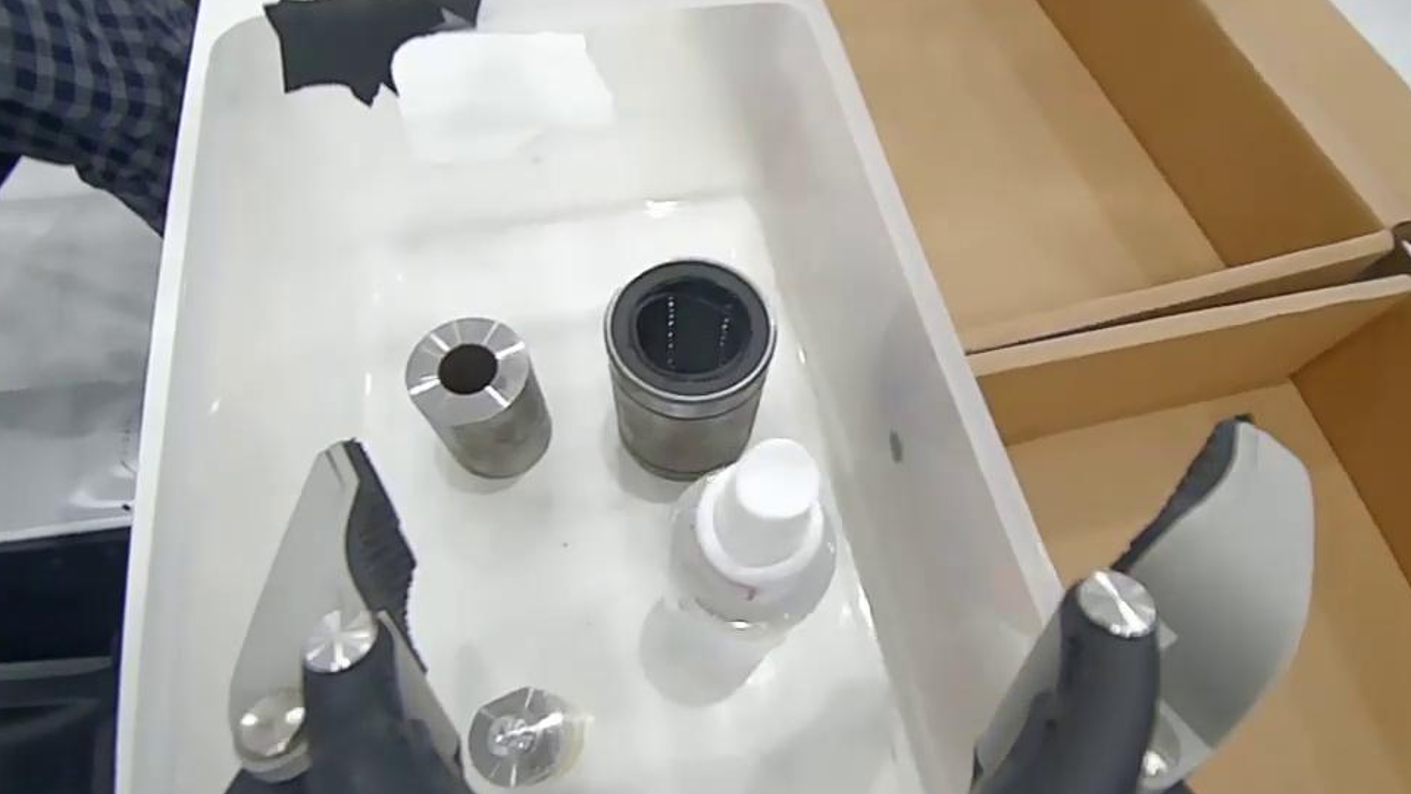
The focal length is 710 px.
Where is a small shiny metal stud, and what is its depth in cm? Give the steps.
Pixel: (522, 732)
Endpoints: (508, 692), (544, 781)
Apparent span = sqrt((544 - 508)**2 + (781 - 692)**2) = 96 px
Actual span ~ 2.5 cm
Depth = focal length * actual span / apparent span = 710 * 2.5 / 96 = 18.5 cm
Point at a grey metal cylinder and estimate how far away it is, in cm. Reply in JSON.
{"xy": [481, 391], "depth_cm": 21.6}
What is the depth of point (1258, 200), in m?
0.312
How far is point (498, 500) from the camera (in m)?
0.256
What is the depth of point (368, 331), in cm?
27.9
